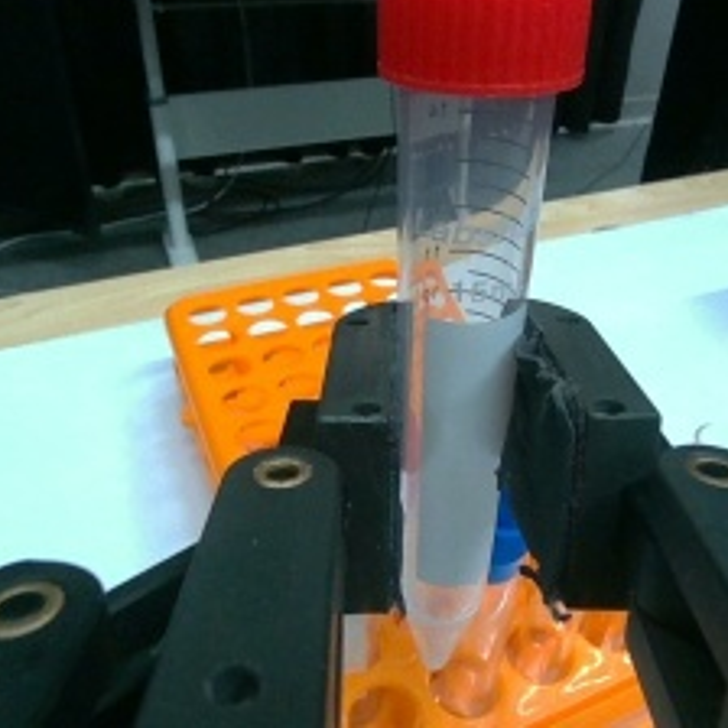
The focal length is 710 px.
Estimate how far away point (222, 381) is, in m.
0.281
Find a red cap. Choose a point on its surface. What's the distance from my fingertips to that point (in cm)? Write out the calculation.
Where the fingertips would meet: pixel (450, 385), depth ≈ 11.4 cm
Red cap: pixel (482, 11), depth ≈ 6.4 cm
Ahead = object depth − fingertip depth = 6.4 − 11.4 = -5.0 cm
Right of the fingertips ≈ -0.1 cm
Down from the fingertips ≈ -3.7 cm
Straight-line distance = √(ahead² + right² + down²) = √((-5.0)² + (-0.1)² + (-3.7)²) = 6.2 cm
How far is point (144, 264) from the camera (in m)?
1.748
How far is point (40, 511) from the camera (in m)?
0.284
